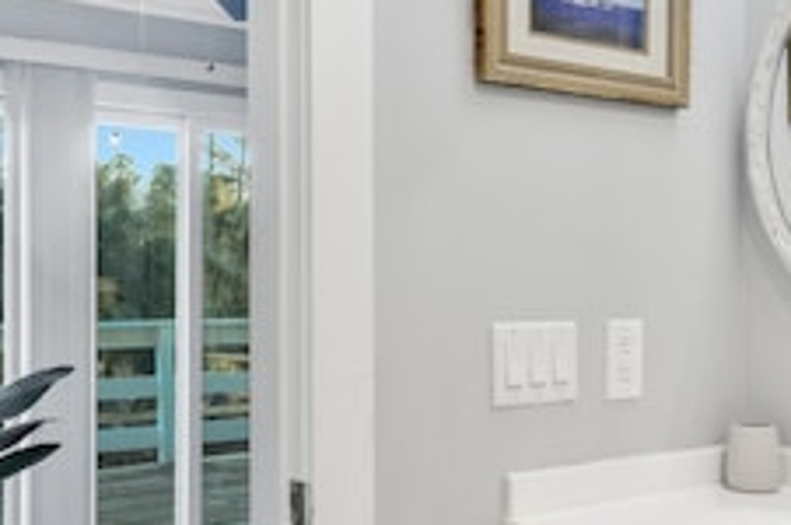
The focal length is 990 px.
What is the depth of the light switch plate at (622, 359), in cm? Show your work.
Opposite edges: (625, 317), (625, 400)
Actual size ≈ 13.5 cm
Size in pixels = 400 − 317 = 83 px
Distance = focal length × actual size / size in pixels = 990 × 13.5 / 83 = 161.0 cm
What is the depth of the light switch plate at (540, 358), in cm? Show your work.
Opposite edges: (535, 320), (535, 404)
Actual size ≈ 12.9 cm
Size in pixels = 404 − 320 = 84 px
Distance = focal length × actual size / size in pixels = 990 × 12.9 / 84 = 152.0 cm
